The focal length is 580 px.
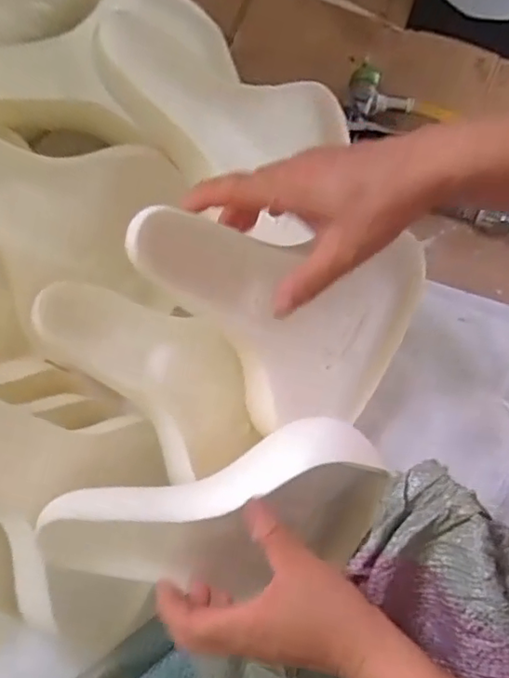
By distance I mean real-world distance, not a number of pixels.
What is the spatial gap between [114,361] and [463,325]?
0.352m

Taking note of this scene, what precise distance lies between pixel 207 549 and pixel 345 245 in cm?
23.1

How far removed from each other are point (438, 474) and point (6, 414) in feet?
0.987

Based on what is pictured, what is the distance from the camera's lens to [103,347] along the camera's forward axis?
0.402 metres

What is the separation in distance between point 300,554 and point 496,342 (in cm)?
34.3

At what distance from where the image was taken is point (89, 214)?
19.44 inches

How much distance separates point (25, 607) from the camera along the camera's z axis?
0.380 m

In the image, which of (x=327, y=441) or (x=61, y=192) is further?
(x=61, y=192)

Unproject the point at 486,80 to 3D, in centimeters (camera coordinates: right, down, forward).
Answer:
(23.6, -25.1, 67.0)

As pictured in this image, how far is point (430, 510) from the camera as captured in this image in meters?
0.379

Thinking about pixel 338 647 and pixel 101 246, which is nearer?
pixel 338 647

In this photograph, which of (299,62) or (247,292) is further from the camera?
(299,62)

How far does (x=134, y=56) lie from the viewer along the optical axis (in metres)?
0.465

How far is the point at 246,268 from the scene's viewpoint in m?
0.411

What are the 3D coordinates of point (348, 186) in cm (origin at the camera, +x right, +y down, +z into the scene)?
(5.3, -8.2, 36.2)

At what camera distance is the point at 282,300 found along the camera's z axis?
1.228 ft

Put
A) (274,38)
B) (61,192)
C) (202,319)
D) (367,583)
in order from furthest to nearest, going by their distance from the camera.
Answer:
(274,38), (61,192), (202,319), (367,583)

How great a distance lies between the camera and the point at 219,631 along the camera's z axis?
317 mm

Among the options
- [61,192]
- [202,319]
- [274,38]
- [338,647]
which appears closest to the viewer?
[338,647]

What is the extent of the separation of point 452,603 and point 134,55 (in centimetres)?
44.6

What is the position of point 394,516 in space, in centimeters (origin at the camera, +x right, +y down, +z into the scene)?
(9.6, 12.5, 38.3)

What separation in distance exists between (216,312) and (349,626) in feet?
0.745

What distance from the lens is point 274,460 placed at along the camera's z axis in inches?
15.23
